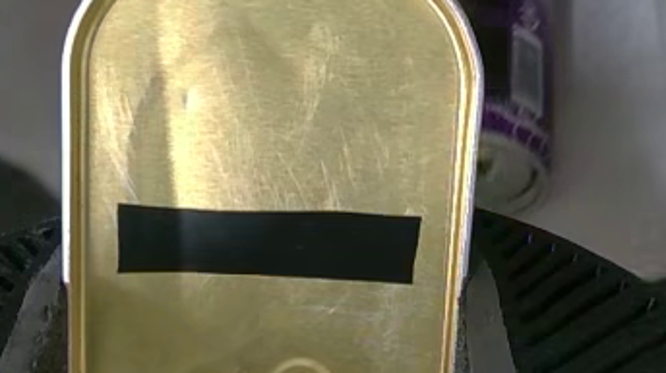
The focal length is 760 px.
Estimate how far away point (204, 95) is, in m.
0.100
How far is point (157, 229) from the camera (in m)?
0.101
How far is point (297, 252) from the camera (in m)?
0.102
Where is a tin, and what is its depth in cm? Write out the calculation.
Location: (272, 157)
Endpoints: (68, 286), (459, 286)
Apparent size = 459 − 68 = 391 px
Real size ≈ 5.2 cm
Depth = focal length × real size / apparent size = 760 × 5.2 / 391 = 10.1 cm
